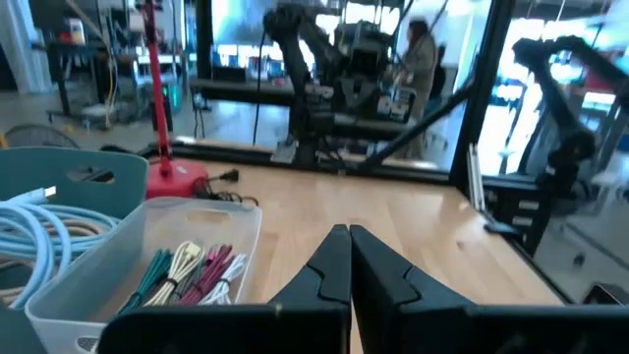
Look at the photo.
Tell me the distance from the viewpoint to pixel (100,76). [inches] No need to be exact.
about 160 in
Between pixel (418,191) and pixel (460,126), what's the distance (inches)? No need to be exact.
about 7 in
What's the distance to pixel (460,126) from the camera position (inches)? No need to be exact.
about 29 in
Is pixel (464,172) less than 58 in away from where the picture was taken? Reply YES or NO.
YES
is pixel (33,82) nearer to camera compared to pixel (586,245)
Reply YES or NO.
NO
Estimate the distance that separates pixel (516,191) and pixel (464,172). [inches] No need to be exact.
about 5 in
